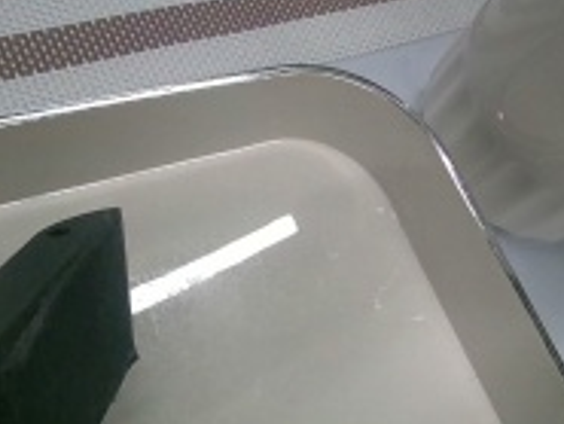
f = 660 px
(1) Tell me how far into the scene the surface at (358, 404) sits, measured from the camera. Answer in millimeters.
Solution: 138 mm.
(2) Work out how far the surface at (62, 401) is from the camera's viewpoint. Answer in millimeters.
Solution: 76 mm.
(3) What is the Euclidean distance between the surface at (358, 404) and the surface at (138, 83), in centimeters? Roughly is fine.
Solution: 9 cm.
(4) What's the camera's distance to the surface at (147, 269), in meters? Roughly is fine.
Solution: 0.14 m.
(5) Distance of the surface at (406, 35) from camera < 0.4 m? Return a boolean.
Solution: True
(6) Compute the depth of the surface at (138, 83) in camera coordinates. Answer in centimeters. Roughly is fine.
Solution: 16 cm.
